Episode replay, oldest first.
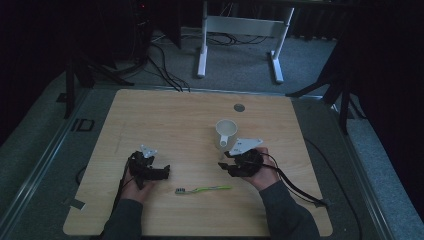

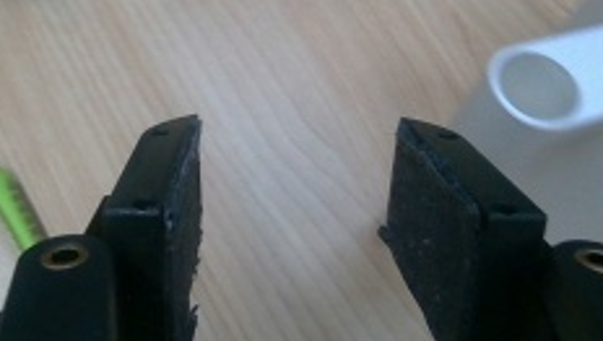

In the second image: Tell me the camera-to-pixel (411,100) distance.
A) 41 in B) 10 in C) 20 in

B) 10 in

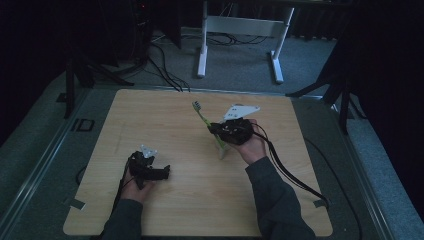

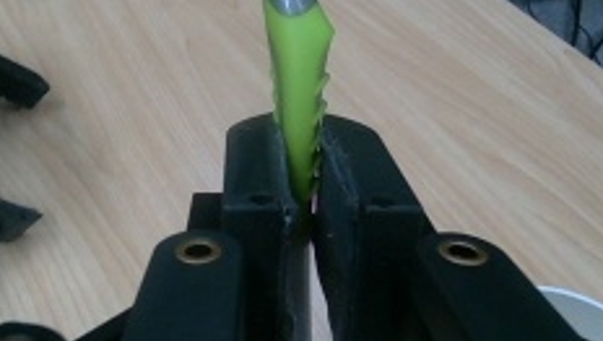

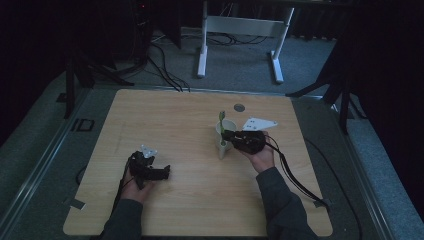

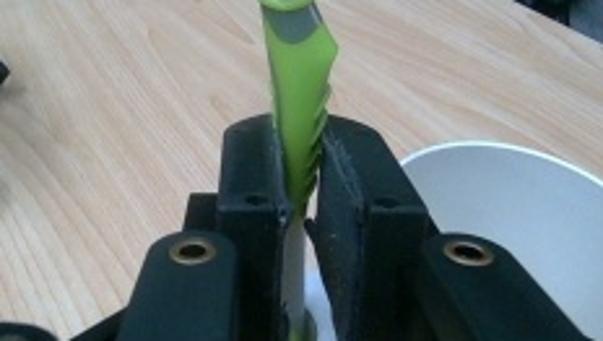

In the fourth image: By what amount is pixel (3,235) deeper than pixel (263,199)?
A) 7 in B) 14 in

A) 7 in

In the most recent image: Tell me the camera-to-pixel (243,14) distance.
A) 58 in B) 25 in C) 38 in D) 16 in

D) 16 in

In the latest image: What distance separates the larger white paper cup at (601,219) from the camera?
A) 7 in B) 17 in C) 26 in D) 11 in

A) 7 in

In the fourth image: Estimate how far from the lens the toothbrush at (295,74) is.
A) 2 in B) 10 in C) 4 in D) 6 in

C) 4 in

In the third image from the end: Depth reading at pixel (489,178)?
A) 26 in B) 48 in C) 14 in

C) 14 in

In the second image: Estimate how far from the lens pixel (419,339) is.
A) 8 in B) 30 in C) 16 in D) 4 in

A) 8 in

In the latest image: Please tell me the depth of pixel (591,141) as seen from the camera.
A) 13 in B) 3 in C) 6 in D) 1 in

A) 13 in

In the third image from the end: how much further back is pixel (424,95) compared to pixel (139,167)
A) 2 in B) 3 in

B) 3 in

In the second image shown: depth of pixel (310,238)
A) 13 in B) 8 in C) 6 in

B) 8 in

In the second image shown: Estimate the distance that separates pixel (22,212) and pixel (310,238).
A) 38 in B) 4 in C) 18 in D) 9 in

B) 4 in

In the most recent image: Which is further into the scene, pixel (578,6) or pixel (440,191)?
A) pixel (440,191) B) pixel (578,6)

B) pixel (578,6)

